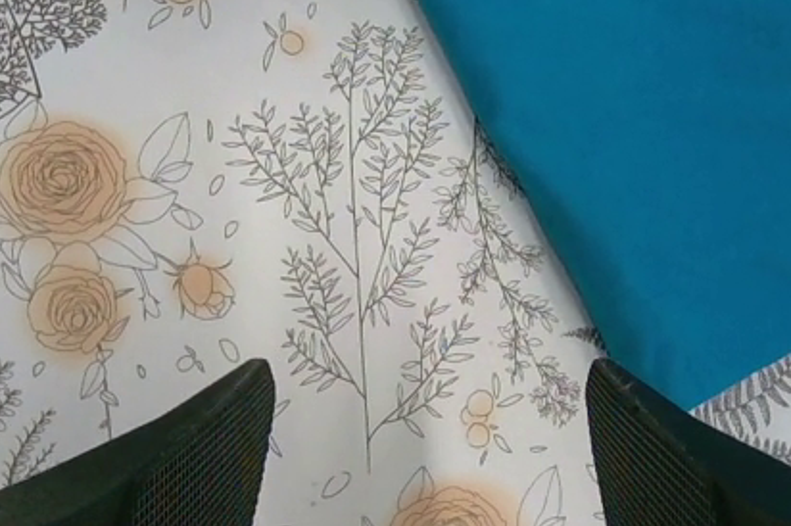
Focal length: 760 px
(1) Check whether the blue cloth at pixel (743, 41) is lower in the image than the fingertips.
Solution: No
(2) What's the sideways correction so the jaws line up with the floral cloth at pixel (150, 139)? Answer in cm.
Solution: Left: 9.2cm
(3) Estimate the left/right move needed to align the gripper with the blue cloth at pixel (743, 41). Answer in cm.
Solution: Right: 11.6cm
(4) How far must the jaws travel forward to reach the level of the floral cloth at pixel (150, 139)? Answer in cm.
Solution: 11.2cm
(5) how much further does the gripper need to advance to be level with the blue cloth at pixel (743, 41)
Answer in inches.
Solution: 6.6in
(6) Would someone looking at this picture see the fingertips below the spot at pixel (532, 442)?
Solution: No
